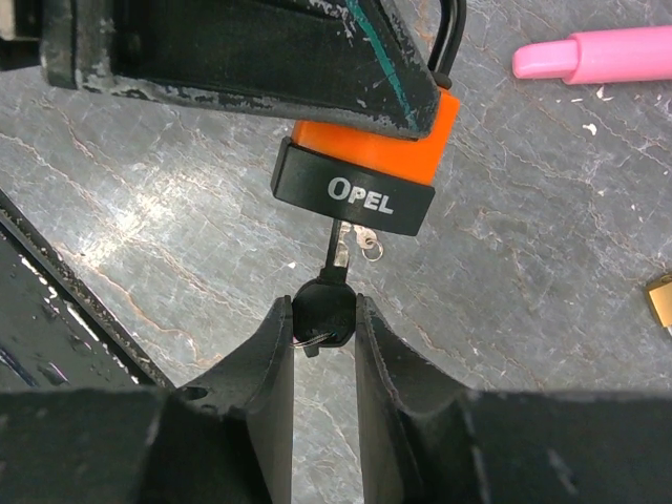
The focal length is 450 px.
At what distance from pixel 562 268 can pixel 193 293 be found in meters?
0.268

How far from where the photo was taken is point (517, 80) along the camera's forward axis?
0.316 meters

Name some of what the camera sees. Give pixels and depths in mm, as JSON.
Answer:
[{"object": "key", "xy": [323, 301], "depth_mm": 135}, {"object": "pink marker", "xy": [655, 49], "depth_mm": 286}]

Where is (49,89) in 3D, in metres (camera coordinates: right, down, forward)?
(-0.196, -0.111, 0.307)

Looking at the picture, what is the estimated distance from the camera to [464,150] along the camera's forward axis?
320 mm

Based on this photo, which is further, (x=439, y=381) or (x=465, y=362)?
(x=465, y=362)

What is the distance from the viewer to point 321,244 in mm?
324

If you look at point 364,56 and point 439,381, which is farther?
point 364,56

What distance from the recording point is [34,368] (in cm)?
32.4

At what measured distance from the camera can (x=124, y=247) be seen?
320mm

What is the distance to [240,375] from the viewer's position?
0.083 meters

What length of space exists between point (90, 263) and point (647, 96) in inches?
16.20

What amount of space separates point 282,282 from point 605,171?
244 mm

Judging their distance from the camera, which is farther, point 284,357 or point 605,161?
point 605,161

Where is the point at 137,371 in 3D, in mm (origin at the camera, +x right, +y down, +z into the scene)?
(-145, 87, 328)

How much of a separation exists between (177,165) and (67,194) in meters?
0.081

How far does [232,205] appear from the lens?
31.9cm

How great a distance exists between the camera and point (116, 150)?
31.3 cm
